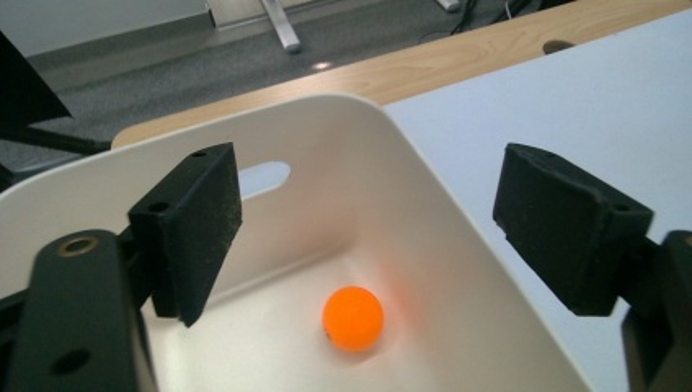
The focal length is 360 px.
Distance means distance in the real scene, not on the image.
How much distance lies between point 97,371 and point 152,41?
1.867 meters

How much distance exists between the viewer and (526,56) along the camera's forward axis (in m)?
0.453

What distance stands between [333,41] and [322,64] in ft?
0.542

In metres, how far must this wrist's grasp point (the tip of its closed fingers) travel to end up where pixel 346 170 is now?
0.107

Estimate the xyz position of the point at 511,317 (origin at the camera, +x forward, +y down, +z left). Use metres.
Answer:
(0.128, 0.044, -0.060)

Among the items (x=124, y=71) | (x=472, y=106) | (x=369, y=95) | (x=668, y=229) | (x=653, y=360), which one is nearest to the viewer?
(x=653, y=360)

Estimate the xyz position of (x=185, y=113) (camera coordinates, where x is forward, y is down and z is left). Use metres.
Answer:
(0.391, -0.092, 0.178)

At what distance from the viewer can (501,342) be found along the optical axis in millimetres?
142

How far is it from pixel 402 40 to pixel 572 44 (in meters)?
1.219

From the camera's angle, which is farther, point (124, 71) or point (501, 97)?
point (124, 71)

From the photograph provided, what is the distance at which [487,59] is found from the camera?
17.69 inches

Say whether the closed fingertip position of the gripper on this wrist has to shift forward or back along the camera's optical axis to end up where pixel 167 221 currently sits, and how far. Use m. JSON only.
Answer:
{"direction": "back", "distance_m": 0.039}

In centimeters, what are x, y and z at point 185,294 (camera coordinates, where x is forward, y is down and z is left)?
(7.6, 2.1, 3.5)

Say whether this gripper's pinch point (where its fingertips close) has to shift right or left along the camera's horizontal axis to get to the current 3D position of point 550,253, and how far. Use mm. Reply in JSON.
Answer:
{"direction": "right", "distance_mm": 46}

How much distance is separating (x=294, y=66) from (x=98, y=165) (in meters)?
1.430

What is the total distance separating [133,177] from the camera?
16.4cm

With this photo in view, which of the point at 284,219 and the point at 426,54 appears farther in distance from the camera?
the point at 426,54

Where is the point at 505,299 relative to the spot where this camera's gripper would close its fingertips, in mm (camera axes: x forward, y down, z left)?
(20, 42, -53)

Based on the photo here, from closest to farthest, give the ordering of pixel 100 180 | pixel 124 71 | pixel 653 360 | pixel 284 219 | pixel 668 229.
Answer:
1. pixel 653 360
2. pixel 100 180
3. pixel 284 219
4. pixel 668 229
5. pixel 124 71

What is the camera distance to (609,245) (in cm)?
7.3

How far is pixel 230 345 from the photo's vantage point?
0.805 feet

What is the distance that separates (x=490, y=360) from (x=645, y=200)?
0.261m

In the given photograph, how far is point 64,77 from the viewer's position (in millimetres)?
1440

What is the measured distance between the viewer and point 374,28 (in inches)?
64.02

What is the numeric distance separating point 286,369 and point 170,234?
0.657 feet

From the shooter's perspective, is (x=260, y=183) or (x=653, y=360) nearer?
(x=653, y=360)

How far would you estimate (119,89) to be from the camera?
1406 mm
